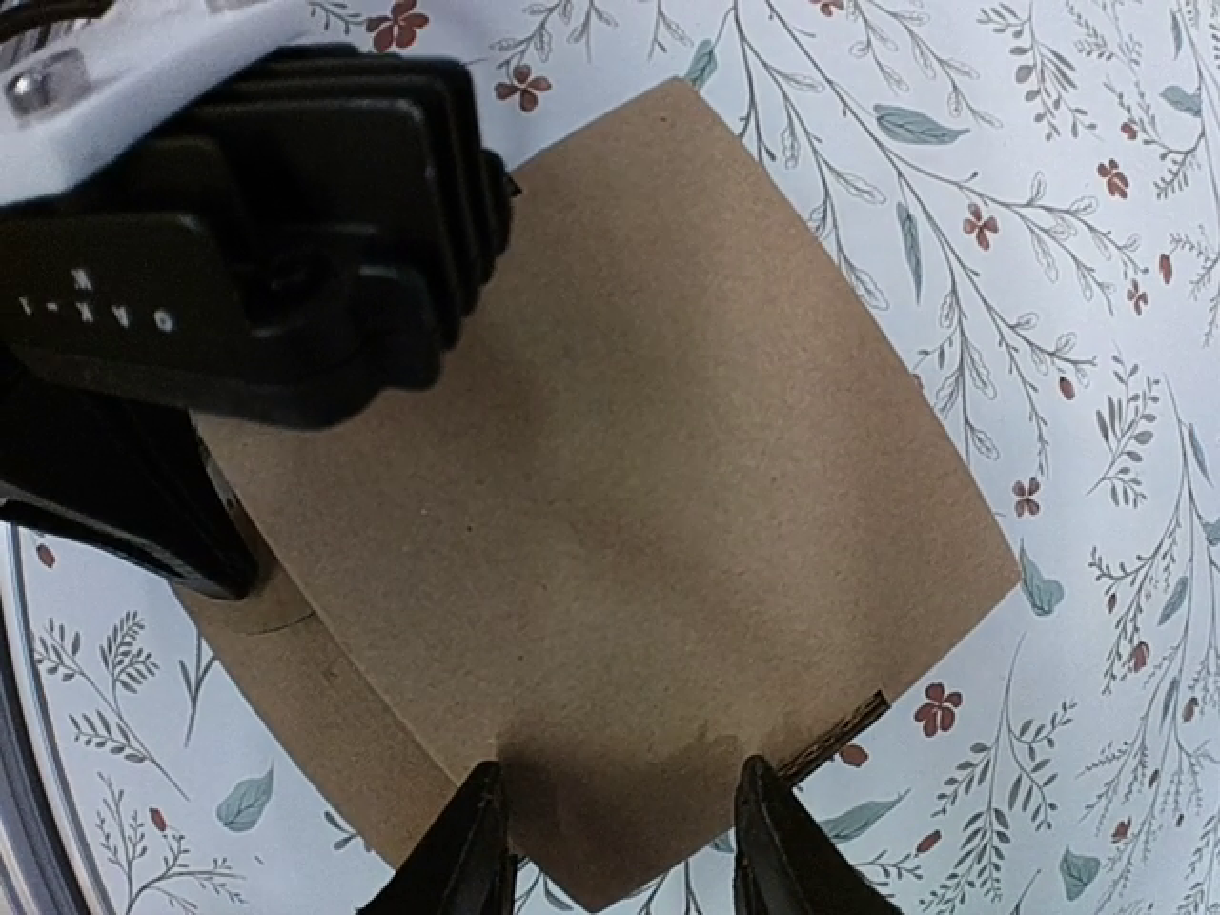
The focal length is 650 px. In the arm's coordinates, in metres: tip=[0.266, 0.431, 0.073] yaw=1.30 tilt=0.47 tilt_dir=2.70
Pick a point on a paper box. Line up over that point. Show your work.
Paper box: pixel (675, 528)
Where the gripper would land: (619, 782)
Gap right in the picture ≈ 0.009 m
Gap up in the picture ≈ 0.042 m
Picture right, in the arm's axes = (cos(yaw), sin(yaw)) = (cos(1.30), sin(1.30)) = (0.267, 0.964)
Picture up, in the arm's axes = (-sin(yaw), cos(yaw)) = (-0.964, 0.267)
Move = gap right × picture right + gap up × picture up = 0.009 × (0.267, 0.964) + 0.042 × (-0.964, 0.267) = (-0.038, 0.020) m
New position = tip + move = (0.266, 0.431) + (-0.038, 0.020) = (0.228, 0.451) m
Length of the move = √((-0.038)² + 0.020²) = 0.043 m
Lined up before the move (within 0.02 m)? 0.043 ≥ 0.02, so no
